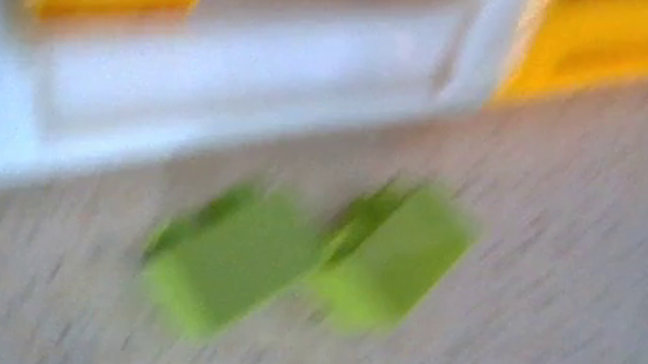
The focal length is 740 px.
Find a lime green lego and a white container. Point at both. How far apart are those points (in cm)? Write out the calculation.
Lime green lego: at (397, 242), depth ≈ 16.8 cm
White container: at (406, 37), depth ≈ 16.4 cm
Difference in the image plane ≈ 4.6 cm
Depth difference = 16.8 - 16.4 = 0.4 cm
Total distance = √(difference in the image plane² + depth difference²) = √(4.6² + 0.4²) = 4.6 cm
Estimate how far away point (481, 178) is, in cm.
21.8
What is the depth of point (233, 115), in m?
0.154
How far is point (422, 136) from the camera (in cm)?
21.2
